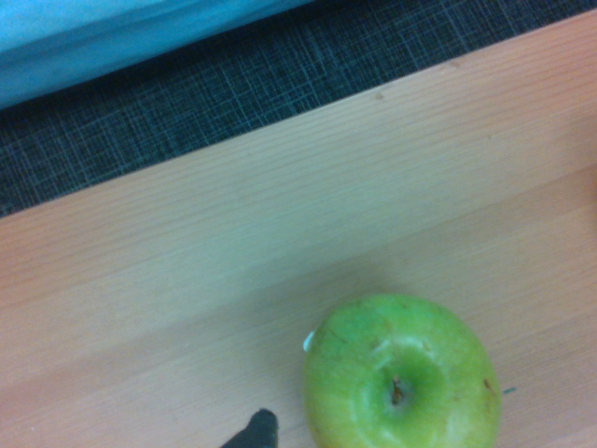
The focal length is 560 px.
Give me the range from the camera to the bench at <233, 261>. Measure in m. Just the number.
0.232
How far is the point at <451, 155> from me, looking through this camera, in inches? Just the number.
9.4
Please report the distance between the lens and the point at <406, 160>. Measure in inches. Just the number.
9.5
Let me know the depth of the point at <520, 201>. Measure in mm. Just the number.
239
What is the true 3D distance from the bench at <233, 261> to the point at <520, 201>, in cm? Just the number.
12.3
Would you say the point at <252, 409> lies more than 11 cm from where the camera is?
Yes
